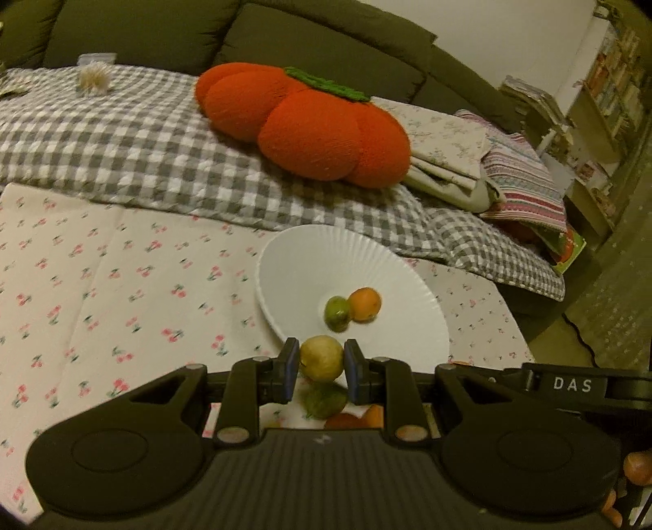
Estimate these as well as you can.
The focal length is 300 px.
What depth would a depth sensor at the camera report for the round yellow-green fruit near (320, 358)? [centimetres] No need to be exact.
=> 15
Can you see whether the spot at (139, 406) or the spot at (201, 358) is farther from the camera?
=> spot at (201, 358)
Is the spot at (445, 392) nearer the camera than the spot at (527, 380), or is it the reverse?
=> spot at (445, 392)
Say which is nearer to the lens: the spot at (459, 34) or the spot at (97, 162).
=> spot at (97, 162)
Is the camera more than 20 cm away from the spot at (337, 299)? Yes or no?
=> Yes.
